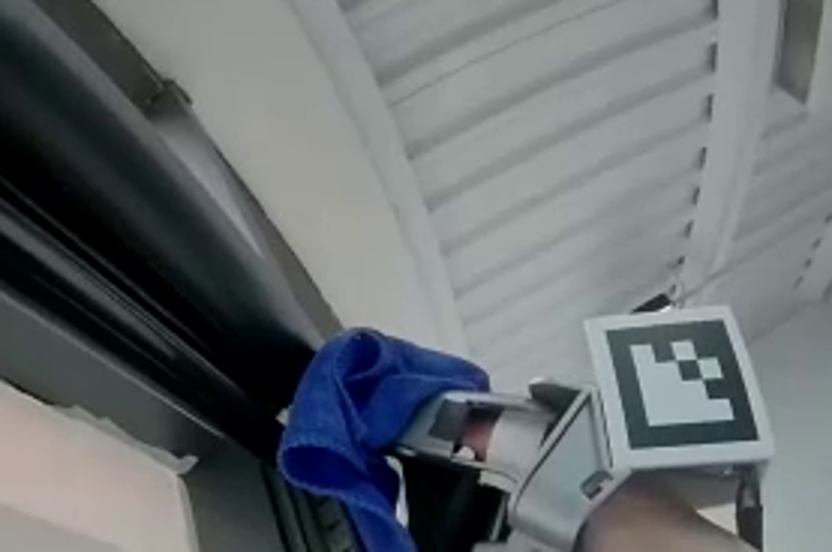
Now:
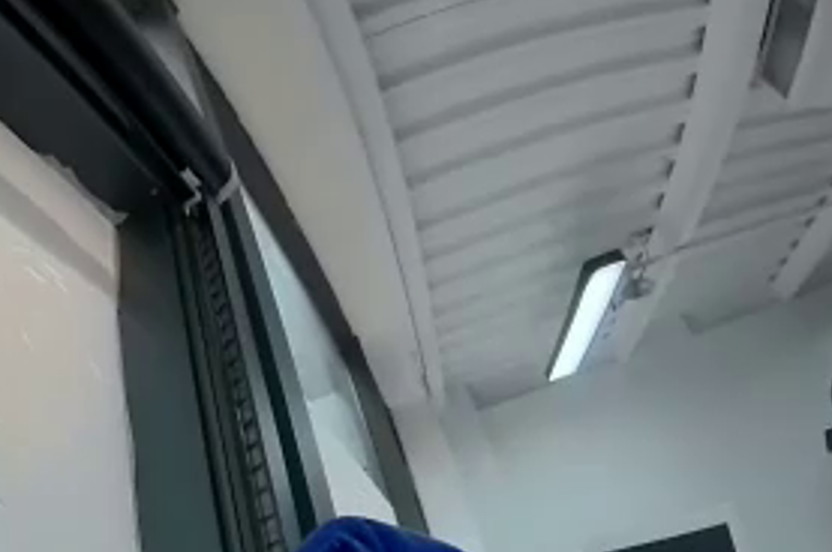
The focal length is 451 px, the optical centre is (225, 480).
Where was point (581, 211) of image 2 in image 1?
[614, 253]
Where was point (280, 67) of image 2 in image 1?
[305, 150]
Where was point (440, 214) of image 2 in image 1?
[475, 279]
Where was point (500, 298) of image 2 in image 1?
[539, 352]
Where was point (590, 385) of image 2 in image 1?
hidden
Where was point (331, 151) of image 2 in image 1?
[365, 233]
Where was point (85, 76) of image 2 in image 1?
[120, 318]
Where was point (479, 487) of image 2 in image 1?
hidden
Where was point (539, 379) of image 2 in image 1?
hidden
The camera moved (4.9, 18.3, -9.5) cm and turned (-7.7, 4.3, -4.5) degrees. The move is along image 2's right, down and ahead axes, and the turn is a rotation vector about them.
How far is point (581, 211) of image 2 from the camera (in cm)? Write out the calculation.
Same point in image 1: (614, 253)
Lens distortion: too large to triangulate
Depth by eye ≈ 163.0 cm
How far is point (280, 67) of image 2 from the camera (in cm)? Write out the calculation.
Same point in image 1: (305, 150)
Lens distortion: too large to triangulate
Depth by eye ≈ 94.2 cm
